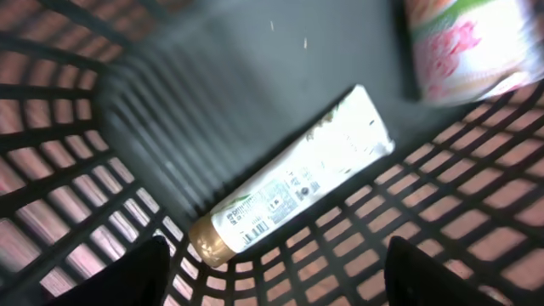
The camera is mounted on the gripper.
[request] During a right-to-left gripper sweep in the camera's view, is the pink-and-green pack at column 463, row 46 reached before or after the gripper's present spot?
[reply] before
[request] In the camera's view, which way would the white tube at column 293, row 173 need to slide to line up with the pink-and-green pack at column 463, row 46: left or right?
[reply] right
